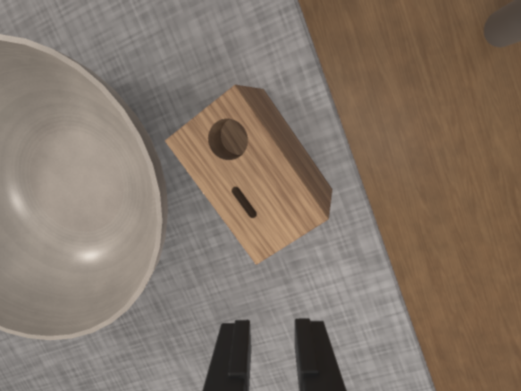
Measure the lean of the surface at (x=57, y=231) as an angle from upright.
about 79°
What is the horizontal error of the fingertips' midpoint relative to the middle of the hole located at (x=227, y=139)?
about 7.1 cm
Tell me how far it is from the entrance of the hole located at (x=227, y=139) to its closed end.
about 2.2 cm
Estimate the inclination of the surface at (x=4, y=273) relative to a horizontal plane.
about 56°
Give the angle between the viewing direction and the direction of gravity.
about 17°
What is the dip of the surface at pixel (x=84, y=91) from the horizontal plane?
about 45°
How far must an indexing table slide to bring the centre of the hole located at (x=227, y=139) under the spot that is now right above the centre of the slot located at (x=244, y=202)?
about 3.2 cm
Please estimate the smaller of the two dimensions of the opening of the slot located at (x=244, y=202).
about 0.5 cm
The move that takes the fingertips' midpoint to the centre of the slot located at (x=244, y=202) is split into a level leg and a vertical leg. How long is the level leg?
about 4.0 cm
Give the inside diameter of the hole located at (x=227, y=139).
about 2.0 cm
